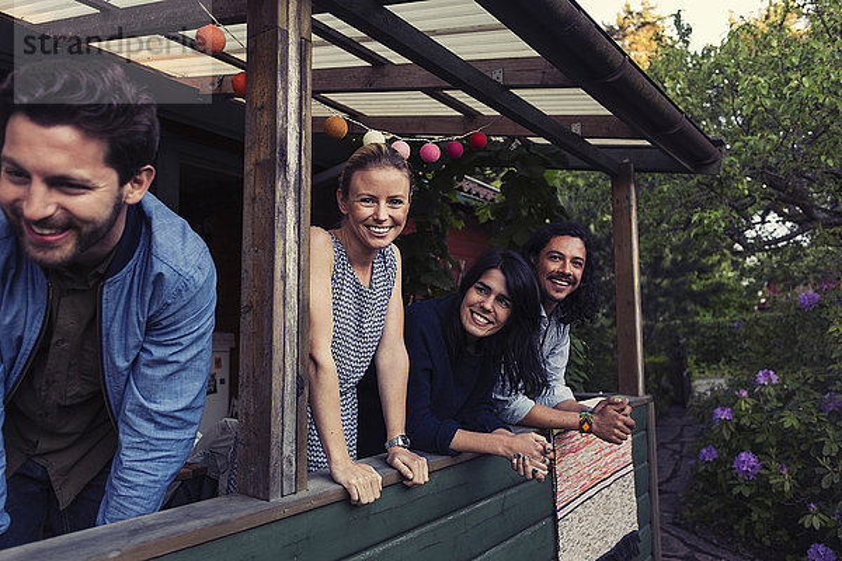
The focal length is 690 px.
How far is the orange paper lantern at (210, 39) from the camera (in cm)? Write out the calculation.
Opposite edges: (211, 23), (211, 55)
True size ≈ 10.1 cm
Size in the image = 55 - 23 = 32 px
Depth = focal length × true size / size in the image = 690 × 10.1 / 32 = 217.8 cm
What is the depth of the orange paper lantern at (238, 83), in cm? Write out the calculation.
Opposite edges: (241, 71), (241, 98)
True size ≈ 10.3 cm
Size in the image = 98 - 71 = 27 px
Depth = focal length × true size / size in the image = 690 × 10.3 / 27 = 263.2 cm
